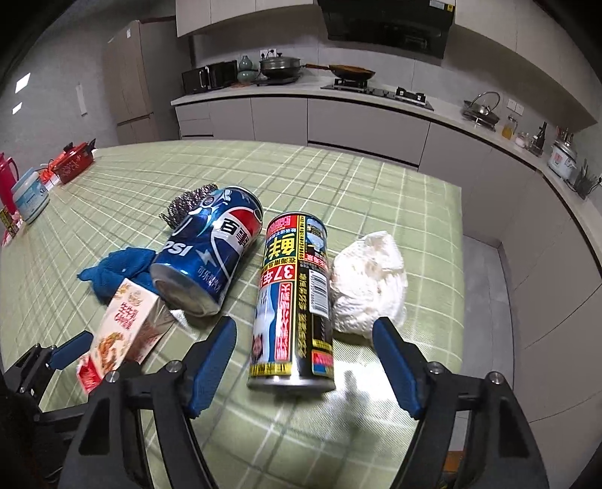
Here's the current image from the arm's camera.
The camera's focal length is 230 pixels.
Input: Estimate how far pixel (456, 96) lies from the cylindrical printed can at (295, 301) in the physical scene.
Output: 78 in
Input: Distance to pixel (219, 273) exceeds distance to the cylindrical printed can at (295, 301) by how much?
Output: 1 in
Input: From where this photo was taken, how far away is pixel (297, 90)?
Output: 46 in
